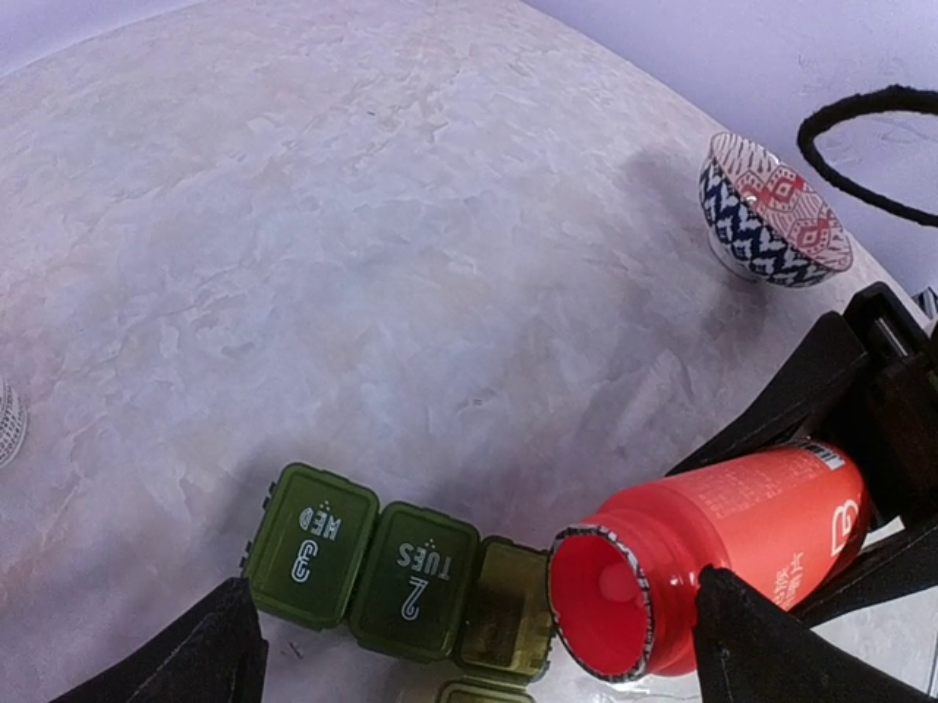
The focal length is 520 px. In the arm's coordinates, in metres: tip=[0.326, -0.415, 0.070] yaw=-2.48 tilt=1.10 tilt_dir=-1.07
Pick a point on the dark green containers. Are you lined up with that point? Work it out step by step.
Dark green containers: pixel (394, 564)
Where the gripper would land if lowered vertically: (438, 624)
Offset right in the image ≈ -0.012 m
Offset up in the image ≈ 0.016 m
Image right, in the arm's axes = (cos(yaw), sin(yaw)) = (cos(-2.48), sin(-2.48)) = (-0.789, -0.614)
Image up, in the arm's axes = (-sin(yaw), cos(yaw)) = (0.614, -0.789)
Move = offset right * image right + offset up * image up = -0.012 * (-0.789, -0.614) + 0.016 * (0.614, -0.789) = (0.019, -0.005) m
New position = tip + move = (0.326, -0.415) + (0.019, -0.005) = (0.345, -0.420) m
Length of the move = sqrt(0.019^2 + (-0.005)^2) = 0.01965 m
Lined up (within 0.02 m)? 0.01965 < 0.02, so yes
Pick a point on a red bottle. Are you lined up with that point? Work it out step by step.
Red bottle: pixel (718, 549)
Where the gripper would land if lowered vertically: (438, 624)
Offset right in the image ≈ 0.050 m
Offset up in the image ≈ 0.008 m
Image right, in the arm's axes = (cos(yaw), sin(yaw)) = (cos(-2.48), sin(-2.48)) = (-0.789, -0.614)
Image up, in the arm's axes = (-sin(yaw), cos(yaw)) = (0.614, -0.789)
Move = offset right * image right + offset up * image up = 0.050 * (-0.789, -0.614) + 0.008 * (0.614, -0.789) = (-0.035, -0.037) m
New position = tip + move = (0.326, -0.415) + (-0.035, -0.037) = (0.291, -0.452) m
Length of the move = sqrt((-0.035)^2 + (-0.037)^2) = 0.051 m
Lined up (within 0.02 m)? 0.051 >= 0.02, so no
